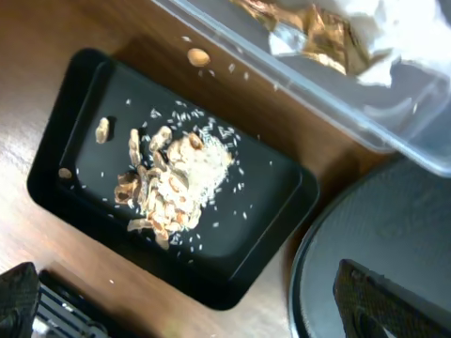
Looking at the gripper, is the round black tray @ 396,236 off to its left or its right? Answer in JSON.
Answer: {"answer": "right"}
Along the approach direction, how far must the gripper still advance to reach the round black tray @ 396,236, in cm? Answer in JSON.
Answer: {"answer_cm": 17.9}
